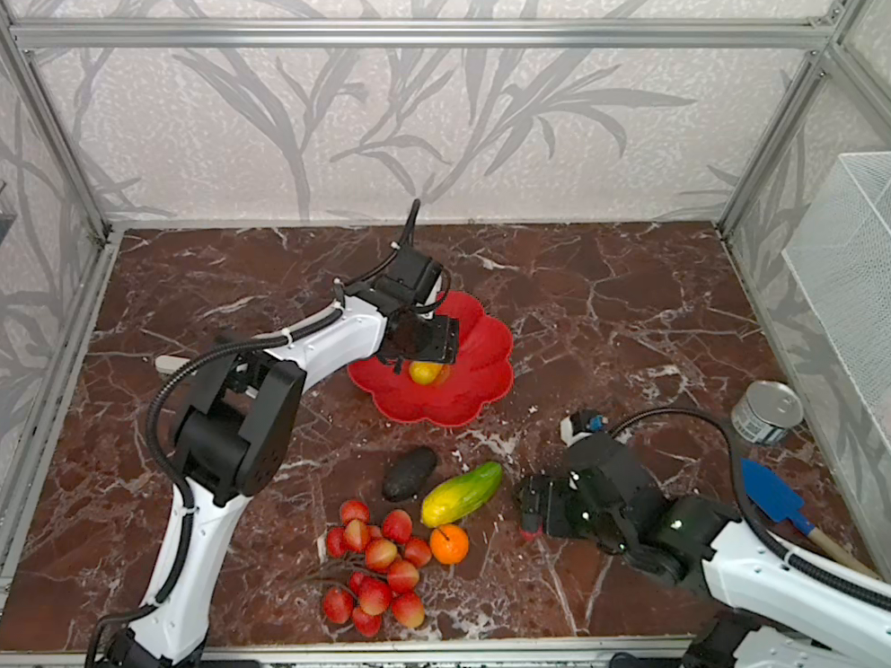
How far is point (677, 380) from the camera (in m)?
1.03
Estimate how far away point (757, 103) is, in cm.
109.0
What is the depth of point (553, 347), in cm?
107.5
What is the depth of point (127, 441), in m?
0.96
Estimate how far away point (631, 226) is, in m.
1.25
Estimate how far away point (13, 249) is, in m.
1.01
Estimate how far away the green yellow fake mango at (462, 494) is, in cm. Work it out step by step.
Opposite edges: (420, 520), (503, 469)
Actual size ≈ 13.0 cm
Size in pixels = √((503 - 420)² + (520 - 469)²) = 97 px
Focal length ≈ 660 px
Distance = focal length × actual size / size in pixels = 660 × 13.0 / 97 = 88.5 cm
